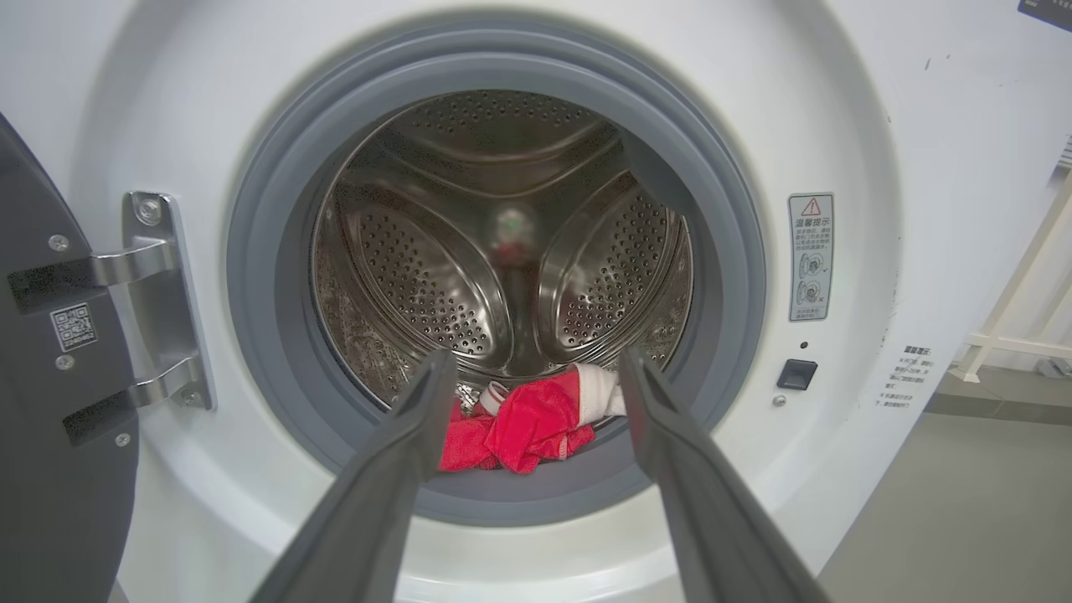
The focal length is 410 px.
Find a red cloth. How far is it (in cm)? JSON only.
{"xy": [533, 432], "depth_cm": 35.4}
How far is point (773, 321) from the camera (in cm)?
26.2
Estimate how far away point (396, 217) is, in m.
0.584
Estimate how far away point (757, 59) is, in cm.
19.8
